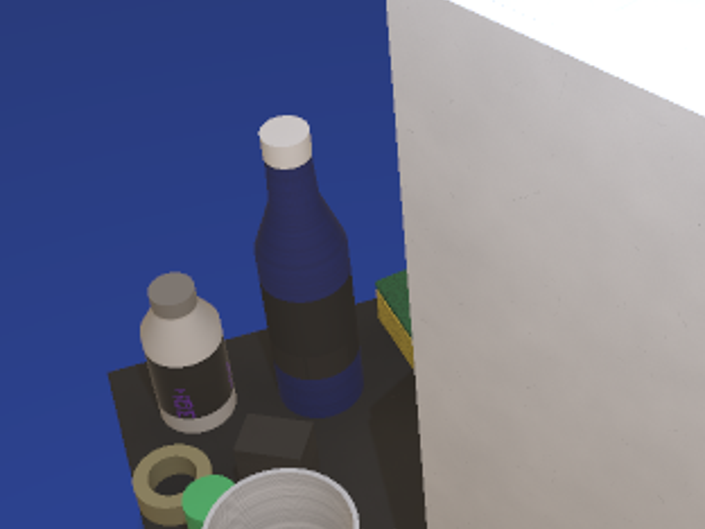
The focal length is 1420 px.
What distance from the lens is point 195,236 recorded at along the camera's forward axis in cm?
221.6

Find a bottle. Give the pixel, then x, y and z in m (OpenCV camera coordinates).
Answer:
(306, 279), at (-0.029, 0.009, 0.897)

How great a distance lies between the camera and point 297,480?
32.41 inches

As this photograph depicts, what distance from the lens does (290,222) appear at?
88.0cm

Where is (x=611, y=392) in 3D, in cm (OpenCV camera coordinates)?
(9.7, 4.8, 52.8)

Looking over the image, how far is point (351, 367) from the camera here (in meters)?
0.973

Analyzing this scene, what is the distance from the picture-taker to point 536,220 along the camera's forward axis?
1.643 ft

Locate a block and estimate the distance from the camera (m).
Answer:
[274, 446], 0.919 m

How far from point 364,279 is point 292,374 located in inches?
45.50

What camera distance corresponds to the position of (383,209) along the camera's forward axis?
2.226 meters

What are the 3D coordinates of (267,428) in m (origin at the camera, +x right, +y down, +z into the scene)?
(-0.054, 0.106, 0.930)

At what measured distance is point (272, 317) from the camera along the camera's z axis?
0.936 metres

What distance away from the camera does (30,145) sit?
2.407 m
